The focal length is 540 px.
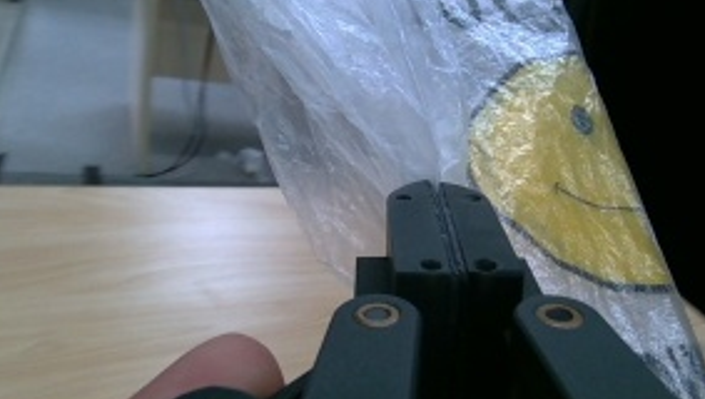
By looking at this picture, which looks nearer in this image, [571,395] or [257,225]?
[571,395]

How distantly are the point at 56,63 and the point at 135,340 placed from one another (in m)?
2.298

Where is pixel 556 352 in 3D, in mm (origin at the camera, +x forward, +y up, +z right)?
(63, -18, 24)

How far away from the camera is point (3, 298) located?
0.373 meters

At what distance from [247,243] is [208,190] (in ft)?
0.296

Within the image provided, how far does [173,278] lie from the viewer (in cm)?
42.6

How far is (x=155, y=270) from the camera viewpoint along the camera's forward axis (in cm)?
42.9

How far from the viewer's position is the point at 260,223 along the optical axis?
0.516m

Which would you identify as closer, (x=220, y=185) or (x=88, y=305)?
(x=88, y=305)

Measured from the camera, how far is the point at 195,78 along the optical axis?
5.322 feet

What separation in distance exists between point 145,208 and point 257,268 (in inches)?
4.83

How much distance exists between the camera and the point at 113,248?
441 mm

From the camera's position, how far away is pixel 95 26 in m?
2.771

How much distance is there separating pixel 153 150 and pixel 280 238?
146.9 cm

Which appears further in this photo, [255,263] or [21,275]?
[255,263]

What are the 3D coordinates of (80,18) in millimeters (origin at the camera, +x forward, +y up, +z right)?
(2815, 917, -1372)

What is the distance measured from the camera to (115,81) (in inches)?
89.48
